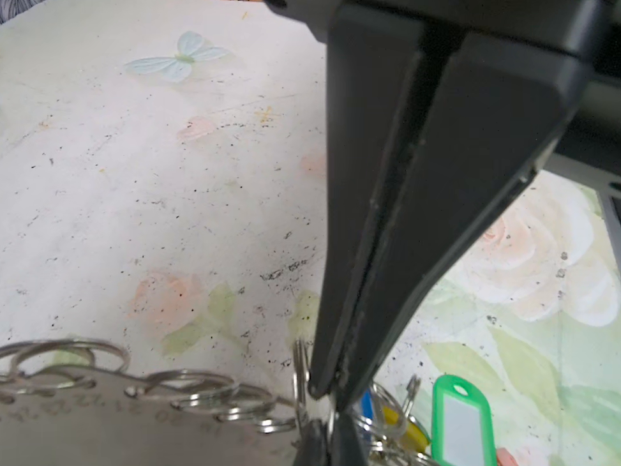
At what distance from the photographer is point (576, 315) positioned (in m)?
0.26

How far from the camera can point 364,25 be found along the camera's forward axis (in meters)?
0.08

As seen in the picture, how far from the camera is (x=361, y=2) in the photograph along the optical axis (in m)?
0.08

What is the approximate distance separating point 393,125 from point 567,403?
0.21 metres

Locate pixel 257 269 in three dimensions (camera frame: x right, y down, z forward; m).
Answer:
(-0.035, 0.022, 0.292)

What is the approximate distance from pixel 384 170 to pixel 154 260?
25.6 centimetres

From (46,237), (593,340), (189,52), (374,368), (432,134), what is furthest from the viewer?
(189,52)

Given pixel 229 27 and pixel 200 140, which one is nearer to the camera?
pixel 200 140

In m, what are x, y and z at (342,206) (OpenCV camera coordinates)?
(0.006, -0.005, 0.085)

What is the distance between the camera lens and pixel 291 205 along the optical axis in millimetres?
329

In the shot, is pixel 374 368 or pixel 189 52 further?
pixel 189 52

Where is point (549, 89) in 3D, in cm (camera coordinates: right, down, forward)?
(3.7, -2.1, 6.4)

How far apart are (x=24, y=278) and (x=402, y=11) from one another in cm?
31.4

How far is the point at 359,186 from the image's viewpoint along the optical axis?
0.08 m

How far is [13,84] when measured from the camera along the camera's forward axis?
47.4 cm

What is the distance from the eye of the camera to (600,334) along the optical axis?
24.7cm

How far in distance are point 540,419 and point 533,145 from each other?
7.90 inches

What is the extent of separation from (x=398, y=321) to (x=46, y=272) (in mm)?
292

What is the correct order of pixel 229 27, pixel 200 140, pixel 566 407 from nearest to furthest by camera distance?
pixel 566 407, pixel 200 140, pixel 229 27

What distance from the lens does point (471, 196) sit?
0.240 ft

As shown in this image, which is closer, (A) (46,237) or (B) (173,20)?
(A) (46,237)

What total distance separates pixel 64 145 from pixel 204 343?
250mm

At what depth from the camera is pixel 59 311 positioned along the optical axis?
28.1 cm
